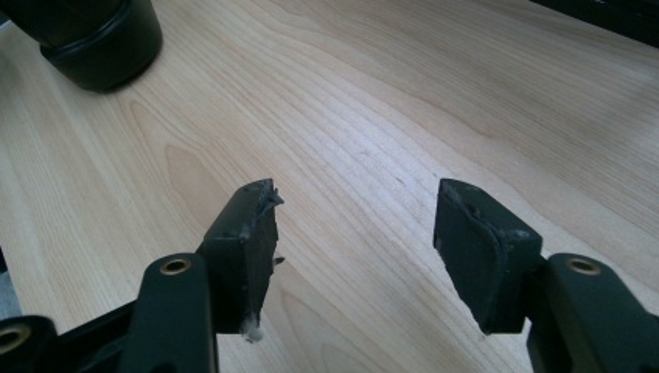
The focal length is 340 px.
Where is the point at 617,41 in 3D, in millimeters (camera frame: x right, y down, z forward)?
(148, -75, 172)

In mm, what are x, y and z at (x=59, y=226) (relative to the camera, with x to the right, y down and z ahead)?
(-176, 26, 220)

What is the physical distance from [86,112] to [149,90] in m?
0.06

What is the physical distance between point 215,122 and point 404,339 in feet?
0.56

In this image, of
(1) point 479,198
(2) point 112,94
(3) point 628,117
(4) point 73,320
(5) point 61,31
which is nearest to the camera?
(1) point 479,198

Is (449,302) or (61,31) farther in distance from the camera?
(61,31)

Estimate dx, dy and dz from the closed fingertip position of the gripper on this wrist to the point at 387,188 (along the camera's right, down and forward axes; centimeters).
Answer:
(2.1, -0.5, 6.0)

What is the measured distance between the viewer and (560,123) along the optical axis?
0.16 metres

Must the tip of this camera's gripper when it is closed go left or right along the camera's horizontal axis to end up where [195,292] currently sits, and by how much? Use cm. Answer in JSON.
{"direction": "left", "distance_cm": 3.3}

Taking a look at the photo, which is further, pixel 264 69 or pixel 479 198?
pixel 264 69

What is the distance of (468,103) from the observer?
0.590 ft

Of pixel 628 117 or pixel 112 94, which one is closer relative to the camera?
pixel 628 117

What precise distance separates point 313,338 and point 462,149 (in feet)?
0.38

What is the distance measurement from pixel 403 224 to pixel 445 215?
0.235 feet

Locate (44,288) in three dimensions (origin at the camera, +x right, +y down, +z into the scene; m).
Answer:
(-0.173, 0.062, 0.204)

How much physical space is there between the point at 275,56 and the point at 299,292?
156 mm

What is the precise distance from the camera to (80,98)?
10.46 inches

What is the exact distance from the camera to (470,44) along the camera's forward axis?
194 millimetres

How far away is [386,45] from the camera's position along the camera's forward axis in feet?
0.69

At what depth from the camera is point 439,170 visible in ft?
0.56

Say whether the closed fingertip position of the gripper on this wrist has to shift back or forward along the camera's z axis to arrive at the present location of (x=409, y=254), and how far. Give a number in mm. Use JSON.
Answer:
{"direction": "forward", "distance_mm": 45}

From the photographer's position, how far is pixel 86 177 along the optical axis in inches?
9.08

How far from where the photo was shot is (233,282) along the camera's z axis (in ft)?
0.23

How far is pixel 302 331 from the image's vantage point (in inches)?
6.14

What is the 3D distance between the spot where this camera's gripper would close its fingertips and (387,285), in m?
0.06

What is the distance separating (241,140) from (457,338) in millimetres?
157

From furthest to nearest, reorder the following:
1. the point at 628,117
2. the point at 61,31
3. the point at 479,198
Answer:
1. the point at 61,31
2. the point at 628,117
3. the point at 479,198
